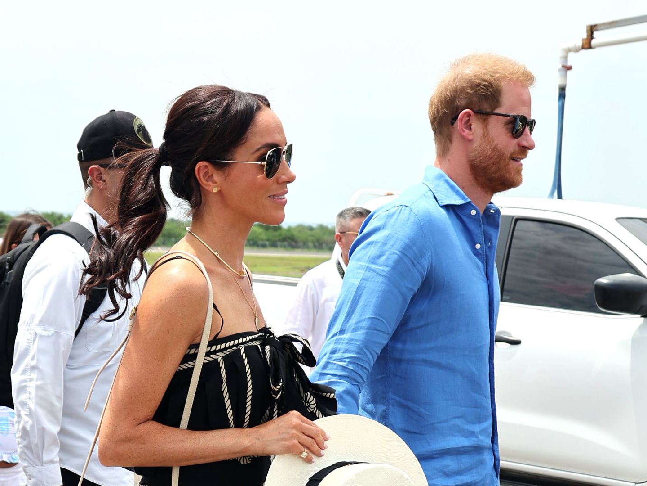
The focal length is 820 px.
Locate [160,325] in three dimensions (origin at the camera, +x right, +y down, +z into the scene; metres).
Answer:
(-0.32, 0.16, 1.62)

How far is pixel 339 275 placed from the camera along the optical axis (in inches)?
203

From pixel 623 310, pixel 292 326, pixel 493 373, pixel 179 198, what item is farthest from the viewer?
pixel 292 326

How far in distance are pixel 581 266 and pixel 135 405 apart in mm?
3671

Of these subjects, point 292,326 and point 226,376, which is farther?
point 292,326

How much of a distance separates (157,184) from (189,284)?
43 centimetres

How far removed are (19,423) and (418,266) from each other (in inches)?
54.2

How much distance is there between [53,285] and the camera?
2.62 m

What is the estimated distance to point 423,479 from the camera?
1796 millimetres

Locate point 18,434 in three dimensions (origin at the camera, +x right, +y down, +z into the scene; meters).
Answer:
(-0.97, 0.60, 2.58)

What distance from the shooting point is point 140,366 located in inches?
64.0

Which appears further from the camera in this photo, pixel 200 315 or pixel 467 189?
pixel 467 189

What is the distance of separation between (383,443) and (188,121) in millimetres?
838

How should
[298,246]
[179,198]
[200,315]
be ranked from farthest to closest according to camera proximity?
[298,246] > [179,198] > [200,315]

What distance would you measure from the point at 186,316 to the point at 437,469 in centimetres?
89

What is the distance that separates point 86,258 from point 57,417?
1.72 feet

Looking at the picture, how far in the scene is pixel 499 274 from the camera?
493 centimetres

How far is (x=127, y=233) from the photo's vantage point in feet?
6.53

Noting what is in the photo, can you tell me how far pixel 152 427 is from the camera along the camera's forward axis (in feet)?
5.32

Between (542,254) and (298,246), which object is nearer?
(542,254)

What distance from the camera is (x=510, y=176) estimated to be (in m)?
2.48

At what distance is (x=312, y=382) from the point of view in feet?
6.46

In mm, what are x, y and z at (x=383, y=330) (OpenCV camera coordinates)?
(151, 221, 2069)
